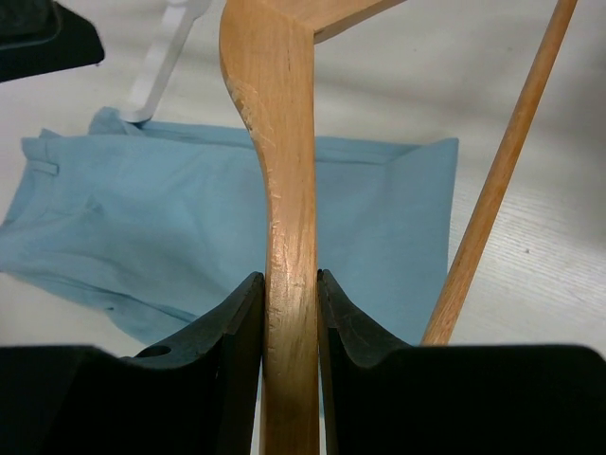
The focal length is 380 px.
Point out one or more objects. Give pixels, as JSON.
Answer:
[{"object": "hanger", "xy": [281, 170]}]

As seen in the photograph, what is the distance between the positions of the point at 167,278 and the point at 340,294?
0.300m

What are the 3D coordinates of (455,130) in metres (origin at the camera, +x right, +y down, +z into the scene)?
(0.140, -0.092, 0.345)

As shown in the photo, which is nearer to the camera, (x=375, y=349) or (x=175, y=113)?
(x=375, y=349)

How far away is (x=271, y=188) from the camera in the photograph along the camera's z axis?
142 mm

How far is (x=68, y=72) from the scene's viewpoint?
1.774 ft

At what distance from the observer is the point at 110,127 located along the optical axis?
474 millimetres

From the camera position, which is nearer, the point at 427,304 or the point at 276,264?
the point at 276,264

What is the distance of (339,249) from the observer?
13.36 inches

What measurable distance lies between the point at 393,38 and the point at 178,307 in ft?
1.138

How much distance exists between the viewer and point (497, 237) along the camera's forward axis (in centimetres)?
31.5

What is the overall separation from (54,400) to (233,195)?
361 millimetres

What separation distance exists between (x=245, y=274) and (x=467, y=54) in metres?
0.300

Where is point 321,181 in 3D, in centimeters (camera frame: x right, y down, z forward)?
(1.6, -4.7, 36.6)

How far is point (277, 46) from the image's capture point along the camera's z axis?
0.163m

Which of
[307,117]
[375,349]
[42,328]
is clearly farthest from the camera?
[42,328]

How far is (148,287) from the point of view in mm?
369

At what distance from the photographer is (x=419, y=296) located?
0.302 metres
